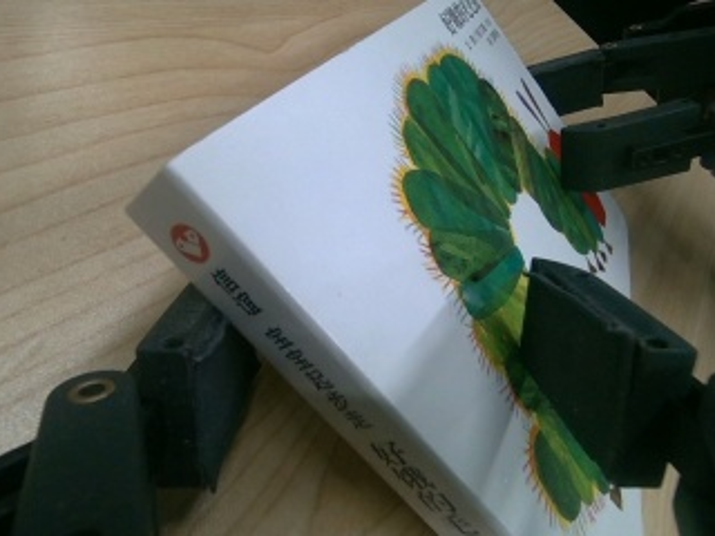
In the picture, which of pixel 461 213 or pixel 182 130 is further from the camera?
pixel 182 130

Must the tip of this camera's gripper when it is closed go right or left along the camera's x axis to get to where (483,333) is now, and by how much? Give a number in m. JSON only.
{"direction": "right", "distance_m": 0.019}

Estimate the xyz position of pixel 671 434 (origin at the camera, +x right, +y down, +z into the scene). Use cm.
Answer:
(4.4, 2.3, 6.9)

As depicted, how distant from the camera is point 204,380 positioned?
0.217ft

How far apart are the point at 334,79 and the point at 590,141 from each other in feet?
0.347

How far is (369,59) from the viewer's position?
0.098m

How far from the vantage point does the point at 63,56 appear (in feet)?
0.409

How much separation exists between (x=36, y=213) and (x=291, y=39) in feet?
0.397

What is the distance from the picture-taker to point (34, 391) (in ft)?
0.274

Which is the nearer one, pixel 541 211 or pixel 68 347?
pixel 68 347

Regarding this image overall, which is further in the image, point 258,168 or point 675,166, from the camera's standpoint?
point 675,166

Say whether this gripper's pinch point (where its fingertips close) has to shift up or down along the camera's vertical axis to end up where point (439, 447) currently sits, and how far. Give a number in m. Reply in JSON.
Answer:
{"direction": "down", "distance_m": 0.020}

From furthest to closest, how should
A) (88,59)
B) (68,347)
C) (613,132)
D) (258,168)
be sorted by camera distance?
(613,132)
(88,59)
(68,347)
(258,168)

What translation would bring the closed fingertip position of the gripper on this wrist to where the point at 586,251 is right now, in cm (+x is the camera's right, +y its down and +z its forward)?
(7.3, -1.3, 5.6)

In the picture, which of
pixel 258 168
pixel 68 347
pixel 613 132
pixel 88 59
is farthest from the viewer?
pixel 613 132

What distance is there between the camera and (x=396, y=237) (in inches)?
3.31

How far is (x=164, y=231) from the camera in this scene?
0.066 meters

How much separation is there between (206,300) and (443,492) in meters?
0.049

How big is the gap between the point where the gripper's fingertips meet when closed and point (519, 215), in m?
0.045

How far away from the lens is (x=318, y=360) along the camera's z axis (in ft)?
0.231

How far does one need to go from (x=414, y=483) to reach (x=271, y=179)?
0.054m

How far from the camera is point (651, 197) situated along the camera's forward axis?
288 millimetres

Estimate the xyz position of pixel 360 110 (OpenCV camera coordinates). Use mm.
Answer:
(1, -29, 89)

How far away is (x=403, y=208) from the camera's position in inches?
3.46

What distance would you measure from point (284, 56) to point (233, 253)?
135 mm

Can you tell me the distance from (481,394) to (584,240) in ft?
0.348

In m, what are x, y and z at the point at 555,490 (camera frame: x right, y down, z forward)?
(0.038, 0.042, 0.093)
